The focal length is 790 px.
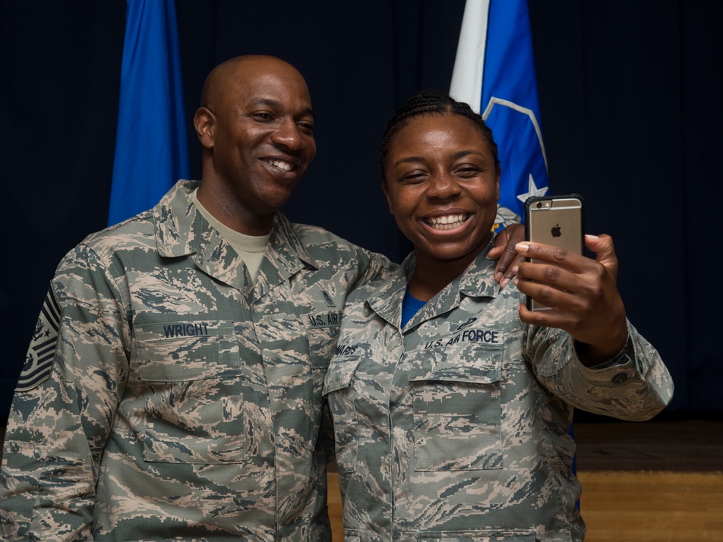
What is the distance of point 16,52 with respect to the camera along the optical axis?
323cm

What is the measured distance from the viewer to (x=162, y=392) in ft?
4.76

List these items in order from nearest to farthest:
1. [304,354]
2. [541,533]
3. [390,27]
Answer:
1. [541,533]
2. [304,354]
3. [390,27]

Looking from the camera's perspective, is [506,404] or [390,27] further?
[390,27]

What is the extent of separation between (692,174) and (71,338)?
2.72 m

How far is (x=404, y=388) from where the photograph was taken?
1.33 m

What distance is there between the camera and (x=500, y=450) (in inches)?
49.7

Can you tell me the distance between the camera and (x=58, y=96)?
324cm

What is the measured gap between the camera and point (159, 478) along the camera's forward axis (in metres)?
1.42

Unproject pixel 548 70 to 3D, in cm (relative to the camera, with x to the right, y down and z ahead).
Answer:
(77, -82, 325)

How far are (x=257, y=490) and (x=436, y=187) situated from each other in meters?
0.64

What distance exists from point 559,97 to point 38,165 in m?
2.15

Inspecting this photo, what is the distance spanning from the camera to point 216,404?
144cm

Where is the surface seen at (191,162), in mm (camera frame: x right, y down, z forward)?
(-671, -428, 3132)

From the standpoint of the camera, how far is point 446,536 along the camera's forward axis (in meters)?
1.26

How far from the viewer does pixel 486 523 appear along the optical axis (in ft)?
4.11

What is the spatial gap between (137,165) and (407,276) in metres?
0.98

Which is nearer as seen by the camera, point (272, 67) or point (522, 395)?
point (522, 395)

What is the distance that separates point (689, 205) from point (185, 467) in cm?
259

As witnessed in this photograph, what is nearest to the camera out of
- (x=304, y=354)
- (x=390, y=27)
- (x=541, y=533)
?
(x=541, y=533)

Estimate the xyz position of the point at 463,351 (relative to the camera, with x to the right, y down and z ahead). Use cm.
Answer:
(17, 13, 131)

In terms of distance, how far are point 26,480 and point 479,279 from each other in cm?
86

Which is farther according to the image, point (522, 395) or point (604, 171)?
point (604, 171)
